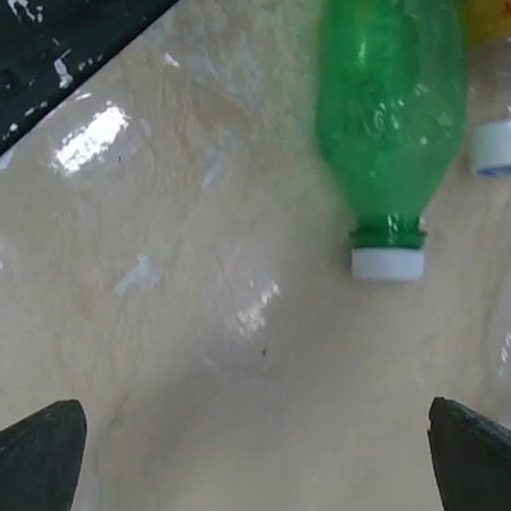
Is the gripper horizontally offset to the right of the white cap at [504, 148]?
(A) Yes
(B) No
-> (B) No
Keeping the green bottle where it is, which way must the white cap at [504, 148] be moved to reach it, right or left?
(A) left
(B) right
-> (A) left
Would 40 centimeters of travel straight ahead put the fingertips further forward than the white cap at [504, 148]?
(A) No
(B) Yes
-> (B) Yes
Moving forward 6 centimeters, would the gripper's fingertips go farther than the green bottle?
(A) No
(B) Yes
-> (A) No
